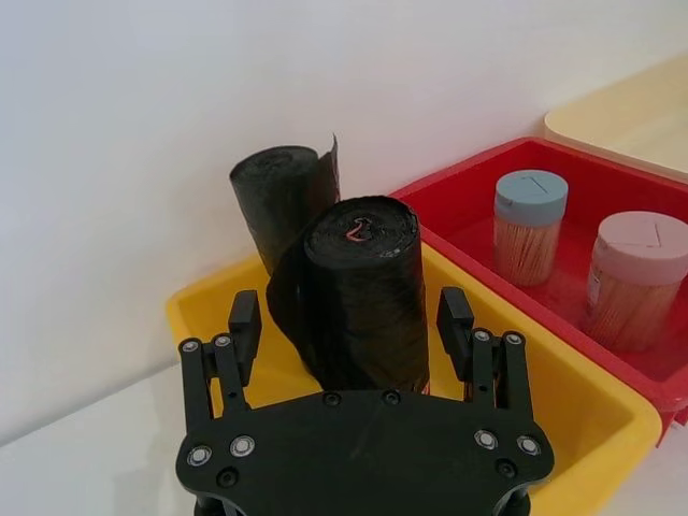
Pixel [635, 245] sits 24.8 cm from the camera.
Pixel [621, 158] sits 34.3 cm from the camera.
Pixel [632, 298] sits 25.8 cm from the camera.
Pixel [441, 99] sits 37.3 cm from the camera.
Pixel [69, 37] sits 23.0 cm from the camera.
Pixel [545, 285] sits 35.0 cm from the camera.
